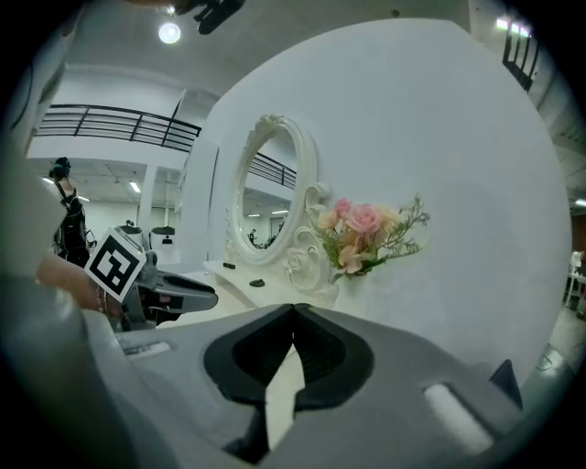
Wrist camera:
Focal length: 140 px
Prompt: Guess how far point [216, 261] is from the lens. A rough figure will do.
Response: Approximately 75 centimetres

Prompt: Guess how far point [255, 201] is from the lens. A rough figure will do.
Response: Approximately 70 centimetres

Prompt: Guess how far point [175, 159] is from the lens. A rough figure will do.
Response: Approximately 238 centimetres

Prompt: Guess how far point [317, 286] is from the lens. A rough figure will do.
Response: Approximately 37 centimetres

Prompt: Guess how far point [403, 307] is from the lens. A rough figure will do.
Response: Approximately 26 centimetres

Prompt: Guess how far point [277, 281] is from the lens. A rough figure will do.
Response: Approximately 48 centimetres

